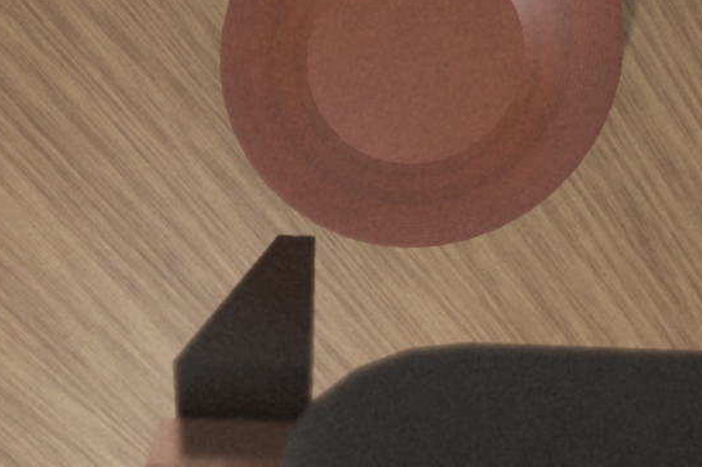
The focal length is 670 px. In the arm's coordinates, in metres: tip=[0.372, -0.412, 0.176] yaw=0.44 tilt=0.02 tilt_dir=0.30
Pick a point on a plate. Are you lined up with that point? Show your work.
Plate: pixel (421, 49)
Where the gripper would land: (386, 23)
Offset right in the image ≈ 0.017 m
Offset up in the image ≈ -0.011 m
Image right, in the arm's axes = (cos(yaw), sin(yaw)) = (cos(0.44), sin(0.44)) = (0.905, 0.426)
Image up, in the arm's axes = (-sin(yaw), cos(yaw)) = (-0.426, 0.905)
Move = offset right × image right + offset up × image up = 0.017 × (0.905, 0.426) + (-0.011) × (-0.426, 0.905) = (0.020, -0.003) m
Goal = tip + move = (0.372, -0.412) + (0.020, -0.003) = (0.392, -0.415) m
Distance to move = √(0.020² + (-0.003)²) = 0.02022 m
Lined up (within 0.02 m)? 0.02022 ≥ 0.02, so no
